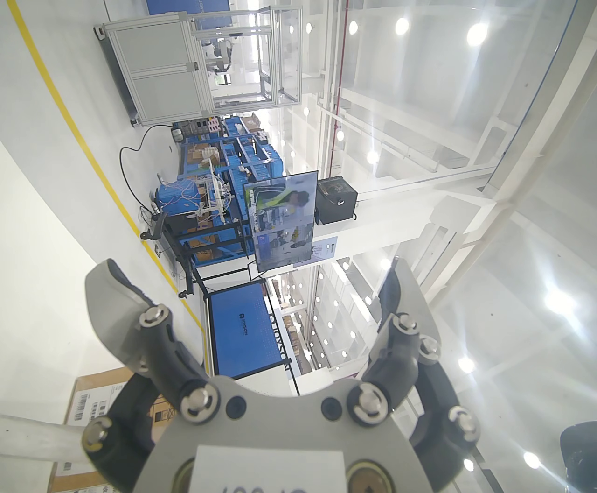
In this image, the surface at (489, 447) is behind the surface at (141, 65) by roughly 1.3 m.
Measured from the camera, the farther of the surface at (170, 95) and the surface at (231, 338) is the surface at (231, 338).
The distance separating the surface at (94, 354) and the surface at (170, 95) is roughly 2.8 m.
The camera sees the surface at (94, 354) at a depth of 0.3 m.
